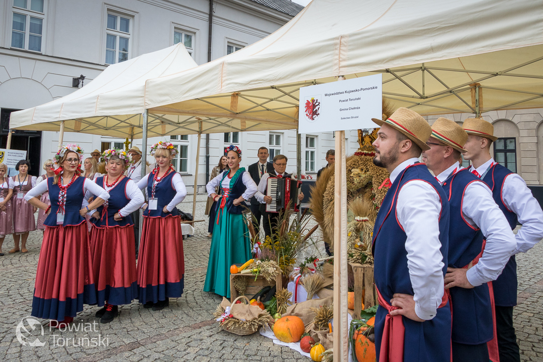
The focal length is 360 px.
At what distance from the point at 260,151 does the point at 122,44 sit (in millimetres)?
10462

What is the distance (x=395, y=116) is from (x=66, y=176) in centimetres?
316

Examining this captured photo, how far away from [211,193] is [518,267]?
4.91m

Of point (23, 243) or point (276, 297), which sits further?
point (23, 243)

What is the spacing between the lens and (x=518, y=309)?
3877mm

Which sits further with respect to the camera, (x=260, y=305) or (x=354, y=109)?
(x=260, y=305)

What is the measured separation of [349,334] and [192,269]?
11.1ft

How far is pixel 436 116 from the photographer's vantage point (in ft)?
52.0

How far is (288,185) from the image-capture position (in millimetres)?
5215

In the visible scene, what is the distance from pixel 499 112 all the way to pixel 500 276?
15076mm

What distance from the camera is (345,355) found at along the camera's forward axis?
89.7 inches

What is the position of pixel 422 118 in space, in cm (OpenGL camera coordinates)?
(67, 28, -160)

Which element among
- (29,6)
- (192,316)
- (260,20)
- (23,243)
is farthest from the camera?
(260,20)

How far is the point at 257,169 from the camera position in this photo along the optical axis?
22.1 feet

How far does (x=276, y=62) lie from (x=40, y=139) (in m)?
11.8

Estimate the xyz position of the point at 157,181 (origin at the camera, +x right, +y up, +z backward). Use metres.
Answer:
(-1.28, 0.00, -4.04)

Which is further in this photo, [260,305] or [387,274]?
[260,305]

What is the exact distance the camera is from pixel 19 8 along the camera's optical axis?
1154 centimetres

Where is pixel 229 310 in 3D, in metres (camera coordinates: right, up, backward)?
(-0.39, -1.19, -3.30)

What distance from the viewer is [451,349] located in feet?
5.21

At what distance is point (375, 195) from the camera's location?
3.08m

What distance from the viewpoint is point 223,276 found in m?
4.21

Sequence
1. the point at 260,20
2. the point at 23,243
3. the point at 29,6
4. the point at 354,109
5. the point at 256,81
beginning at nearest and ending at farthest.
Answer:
the point at 354,109, the point at 256,81, the point at 23,243, the point at 29,6, the point at 260,20
